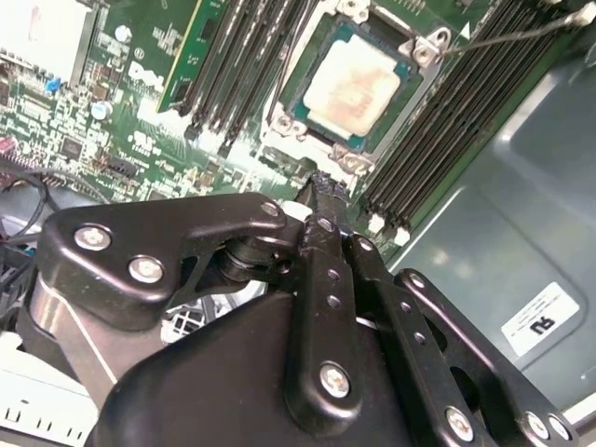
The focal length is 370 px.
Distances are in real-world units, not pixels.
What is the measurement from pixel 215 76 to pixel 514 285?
18.4cm

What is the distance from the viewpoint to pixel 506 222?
0.187 m

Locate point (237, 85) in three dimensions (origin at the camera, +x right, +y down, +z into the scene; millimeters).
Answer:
(-33, -76, 206)

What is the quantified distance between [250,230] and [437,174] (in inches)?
6.53

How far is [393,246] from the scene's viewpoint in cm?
26.2

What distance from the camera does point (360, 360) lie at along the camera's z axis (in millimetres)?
69

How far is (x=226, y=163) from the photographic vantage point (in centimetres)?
23.2

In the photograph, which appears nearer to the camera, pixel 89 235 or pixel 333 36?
pixel 89 235

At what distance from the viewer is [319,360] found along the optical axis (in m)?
0.064

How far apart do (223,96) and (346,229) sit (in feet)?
0.391

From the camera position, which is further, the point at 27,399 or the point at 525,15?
the point at 27,399

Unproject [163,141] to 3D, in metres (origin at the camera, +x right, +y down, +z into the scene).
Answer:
(-0.081, -0.049, 0.225)

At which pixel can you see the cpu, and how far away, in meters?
[355, 86], 0.201 meters

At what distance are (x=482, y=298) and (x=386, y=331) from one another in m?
0.116

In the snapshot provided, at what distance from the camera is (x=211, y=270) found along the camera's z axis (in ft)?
0.350

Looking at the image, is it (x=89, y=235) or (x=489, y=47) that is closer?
(x=89, y=235)

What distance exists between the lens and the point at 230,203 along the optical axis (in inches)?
4.15

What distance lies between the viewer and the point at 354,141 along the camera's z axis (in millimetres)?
218
